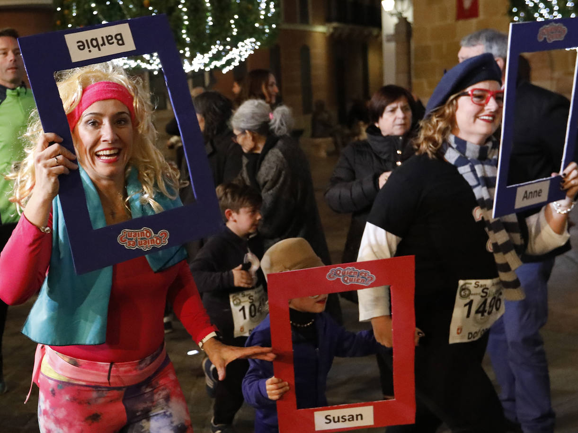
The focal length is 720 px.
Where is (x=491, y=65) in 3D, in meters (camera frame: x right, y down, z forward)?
(0.70, -0.52, 2.49)

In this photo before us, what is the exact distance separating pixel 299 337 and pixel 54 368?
83 cm

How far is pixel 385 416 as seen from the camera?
6.80 feet

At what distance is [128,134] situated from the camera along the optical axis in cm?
189

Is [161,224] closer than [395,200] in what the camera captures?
Yes

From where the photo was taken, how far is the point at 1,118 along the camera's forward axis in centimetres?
408

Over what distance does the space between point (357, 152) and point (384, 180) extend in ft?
1.40

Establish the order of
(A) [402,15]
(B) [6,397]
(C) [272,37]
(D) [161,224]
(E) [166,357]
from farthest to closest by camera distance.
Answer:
(A) [402,15] → (C) [272,37] → (B) [6,397] → (E) [166,357] → (D) [161,224]

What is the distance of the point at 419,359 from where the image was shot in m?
2.54

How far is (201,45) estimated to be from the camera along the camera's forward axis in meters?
10.8

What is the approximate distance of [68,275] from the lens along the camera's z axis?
1.87 m

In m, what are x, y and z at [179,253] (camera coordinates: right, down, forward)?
(-0.31, 0.10, 2.02)

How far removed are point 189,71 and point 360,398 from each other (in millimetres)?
8774

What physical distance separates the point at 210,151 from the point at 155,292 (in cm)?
274

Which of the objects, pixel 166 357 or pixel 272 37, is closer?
pixel 166 357

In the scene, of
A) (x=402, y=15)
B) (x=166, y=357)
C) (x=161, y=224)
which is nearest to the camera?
(x=161, y=224)

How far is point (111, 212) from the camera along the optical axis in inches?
76.6

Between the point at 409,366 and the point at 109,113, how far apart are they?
1.11m

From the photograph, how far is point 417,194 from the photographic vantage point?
8.12 ft

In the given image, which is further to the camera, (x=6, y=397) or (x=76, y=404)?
(x=6, y=397)

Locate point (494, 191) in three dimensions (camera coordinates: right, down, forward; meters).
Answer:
(0.72, -0.09, 2.51)

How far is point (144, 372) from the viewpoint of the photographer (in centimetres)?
200

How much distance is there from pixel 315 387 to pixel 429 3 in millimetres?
11959
